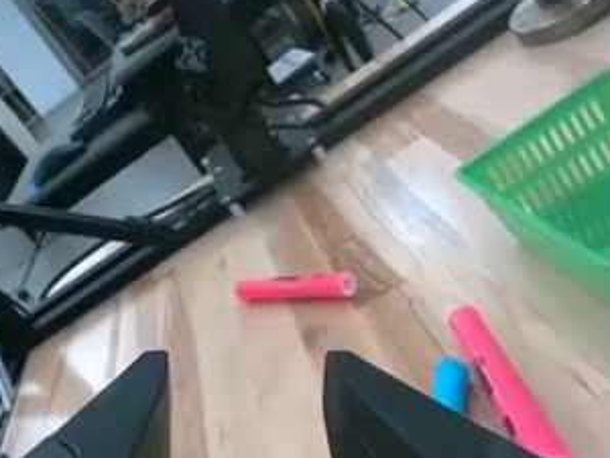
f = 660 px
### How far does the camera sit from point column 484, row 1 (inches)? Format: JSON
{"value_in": 30.0}

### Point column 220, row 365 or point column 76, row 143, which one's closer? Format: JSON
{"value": "point column 220, row 365"}

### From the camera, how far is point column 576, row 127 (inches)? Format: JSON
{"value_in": 17.0}

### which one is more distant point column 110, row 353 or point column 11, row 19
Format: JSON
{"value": "point column 11, row 19"}

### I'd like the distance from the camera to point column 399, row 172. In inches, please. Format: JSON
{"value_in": 23.9}

